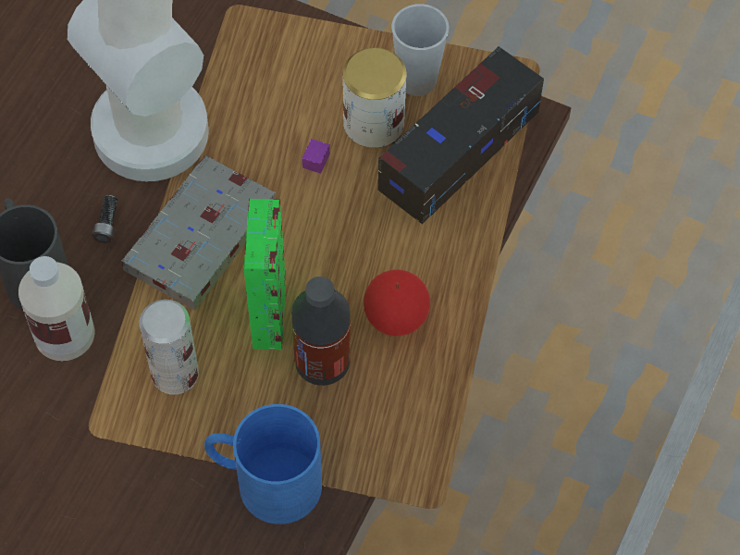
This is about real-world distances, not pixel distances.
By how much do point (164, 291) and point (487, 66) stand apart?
0.47 meters

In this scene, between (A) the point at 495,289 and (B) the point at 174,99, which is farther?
(A) the point at 495,289

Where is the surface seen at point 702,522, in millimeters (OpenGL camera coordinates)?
(495, -365, -2592)

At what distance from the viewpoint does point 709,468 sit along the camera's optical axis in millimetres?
2633

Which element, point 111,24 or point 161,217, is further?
point 161,217

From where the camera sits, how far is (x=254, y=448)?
187.7 cm

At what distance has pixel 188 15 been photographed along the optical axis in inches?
86.45

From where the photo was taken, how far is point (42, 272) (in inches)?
72.48

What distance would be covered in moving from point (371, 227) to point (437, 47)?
8.87 inches

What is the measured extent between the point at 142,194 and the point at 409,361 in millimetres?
383

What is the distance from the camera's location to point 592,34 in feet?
9.93

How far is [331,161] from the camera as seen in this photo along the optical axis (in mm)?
2090

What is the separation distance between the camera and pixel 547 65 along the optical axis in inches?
117.88

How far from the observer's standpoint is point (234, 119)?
2.12 m

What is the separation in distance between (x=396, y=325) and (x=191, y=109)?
15.11 inches

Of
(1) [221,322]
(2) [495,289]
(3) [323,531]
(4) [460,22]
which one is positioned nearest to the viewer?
(3) [323,531]

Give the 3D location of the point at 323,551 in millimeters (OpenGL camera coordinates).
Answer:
(-50, -292, -1852)
